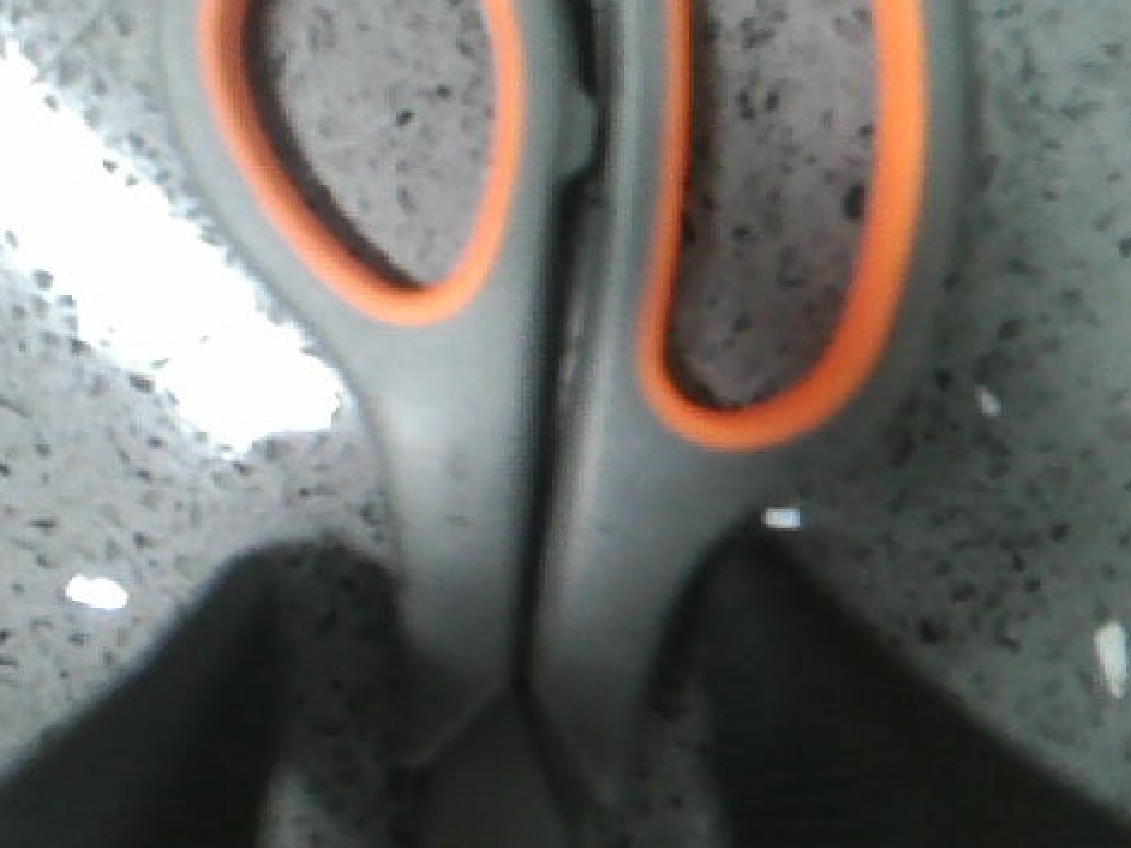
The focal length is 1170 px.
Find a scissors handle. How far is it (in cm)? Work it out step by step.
Location: (663, 469)
Endpoints: (594, 266), (934, 299)
Span in pixels = √((934 − 594)² + (299 − 266)²) = 342 px
True span ≈ 3.3 cm
Depth = focal length × true span / span in pixels = 1170 × 3.3 / 342 = 11.3 cm
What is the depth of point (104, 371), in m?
0.126
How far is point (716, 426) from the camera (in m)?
0.116
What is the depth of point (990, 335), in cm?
12.6
